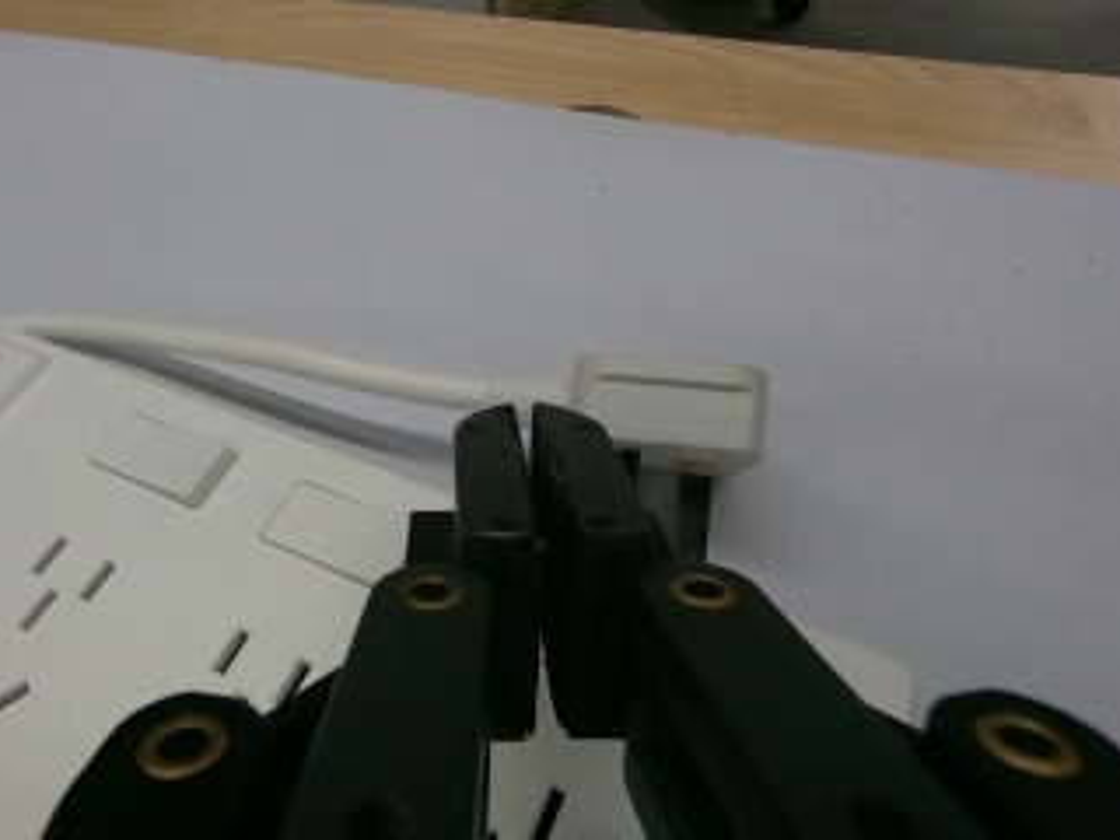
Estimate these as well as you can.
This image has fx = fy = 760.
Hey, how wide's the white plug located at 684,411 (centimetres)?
About 1.7 centimetres.
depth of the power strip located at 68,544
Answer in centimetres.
14.2 centimetres or so.
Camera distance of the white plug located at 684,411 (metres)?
Roughly 0.135 metres from the viewpoint.
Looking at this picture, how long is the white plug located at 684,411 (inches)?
It comes to about 1.3 inches.
